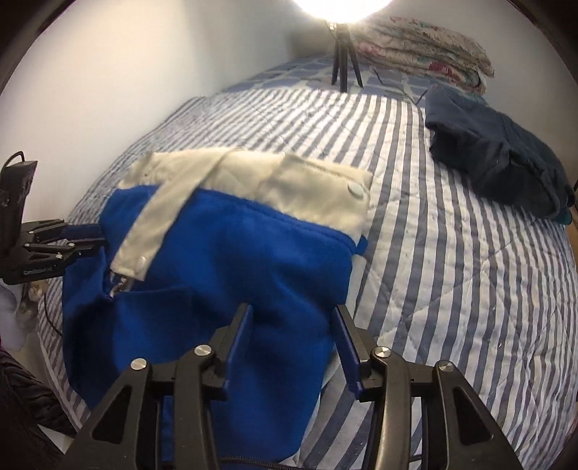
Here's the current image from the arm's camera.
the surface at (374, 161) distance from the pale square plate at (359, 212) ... not in the image
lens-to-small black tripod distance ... 40.6cm
